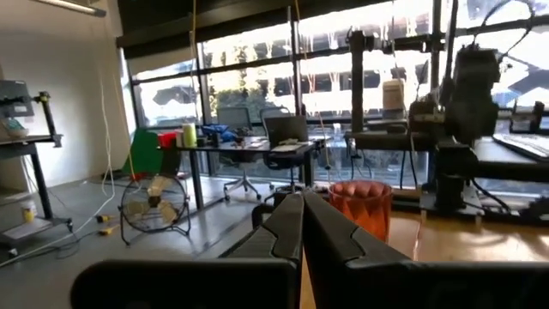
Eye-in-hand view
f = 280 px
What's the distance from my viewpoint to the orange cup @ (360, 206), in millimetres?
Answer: about 383mm
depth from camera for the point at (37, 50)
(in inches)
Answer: about 166in
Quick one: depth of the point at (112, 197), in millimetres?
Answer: about 4404mm
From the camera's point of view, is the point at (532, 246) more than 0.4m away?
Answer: yes
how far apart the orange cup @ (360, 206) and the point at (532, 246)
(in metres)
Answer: about 0.39m
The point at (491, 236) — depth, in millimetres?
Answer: about 555mm
